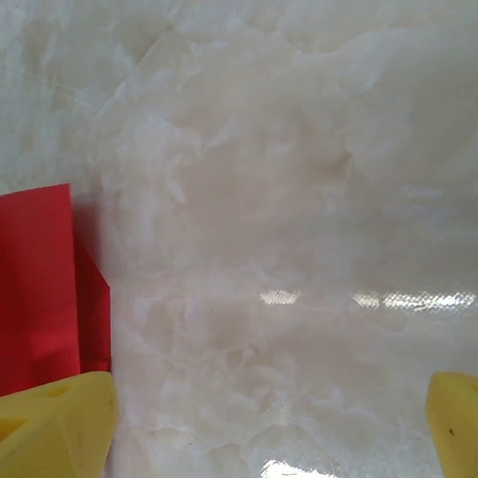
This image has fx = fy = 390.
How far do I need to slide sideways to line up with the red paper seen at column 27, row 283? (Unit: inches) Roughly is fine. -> Left by 5 in
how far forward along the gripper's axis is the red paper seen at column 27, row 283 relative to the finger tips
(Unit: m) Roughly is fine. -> 0.10 m
